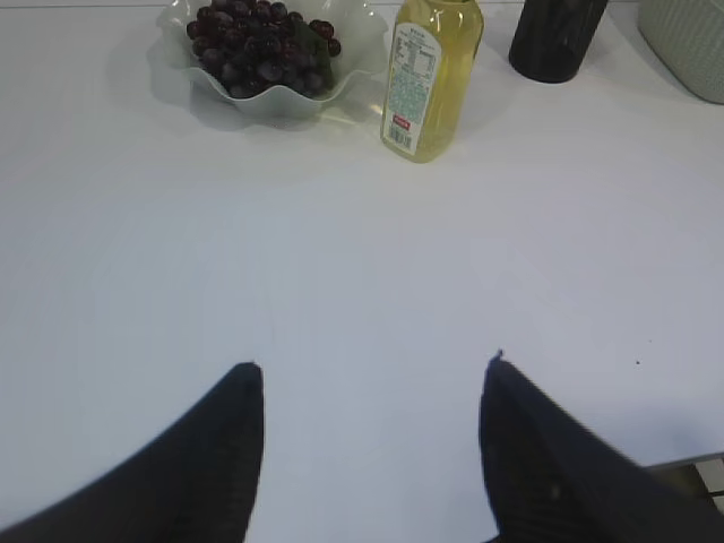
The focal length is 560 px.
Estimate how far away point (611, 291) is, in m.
0.438
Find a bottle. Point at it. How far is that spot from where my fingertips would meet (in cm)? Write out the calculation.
Where the fingertips would meet: at (372, 399), depth ≈ 12.0 cm
Bottle: at (438, 33), depth ≈ 41.4 cm
Ahead = object depth - fingertip depth = 41.4 - 12.0 = 29.4 cm
Right of the fingertips ≈ 5.4 cm
Down from the fingertips ≈ -19.4 cm
Total distance = √(ahead² + right² + down²) = √(29.4² + 5.4² + (-19.4)²) = 35.6 cm
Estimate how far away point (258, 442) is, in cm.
11.3
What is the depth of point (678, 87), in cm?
61.7
